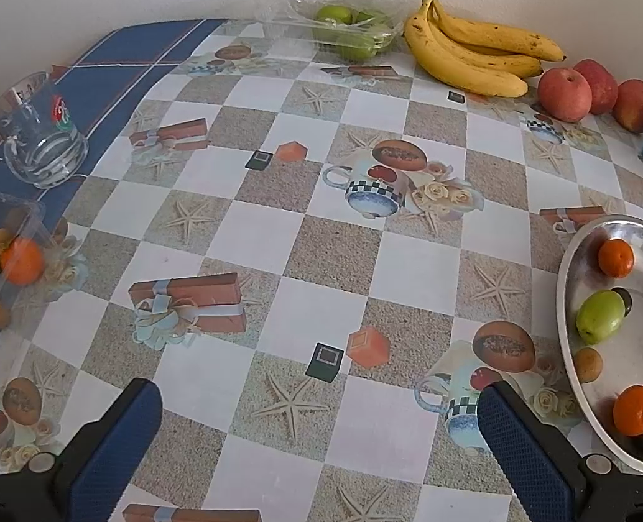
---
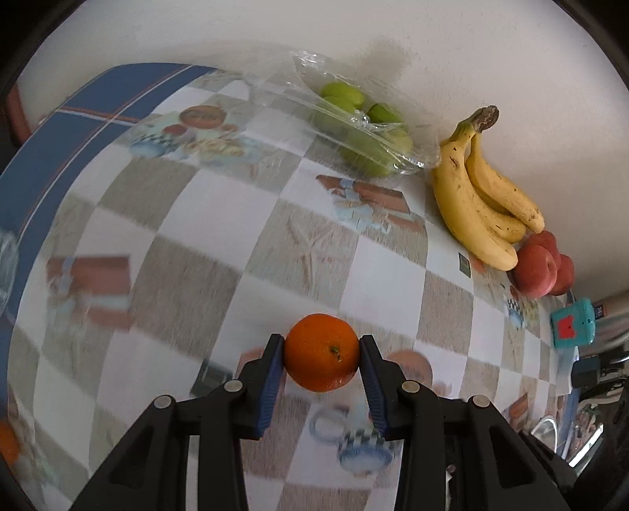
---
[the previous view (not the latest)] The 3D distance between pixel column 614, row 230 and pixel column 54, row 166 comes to fifty-seven centimetres.
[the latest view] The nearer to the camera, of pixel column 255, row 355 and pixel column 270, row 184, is pixel column 255, row 355.
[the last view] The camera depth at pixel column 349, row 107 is twenty centimetres.
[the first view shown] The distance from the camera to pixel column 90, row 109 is forty-two centimetres.
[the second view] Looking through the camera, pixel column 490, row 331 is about twenty centimetres away.
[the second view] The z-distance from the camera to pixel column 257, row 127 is twenty centimetres.
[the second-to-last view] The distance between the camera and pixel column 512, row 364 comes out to twenty-five centimetres.
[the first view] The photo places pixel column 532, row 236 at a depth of thirty-one centimetres.
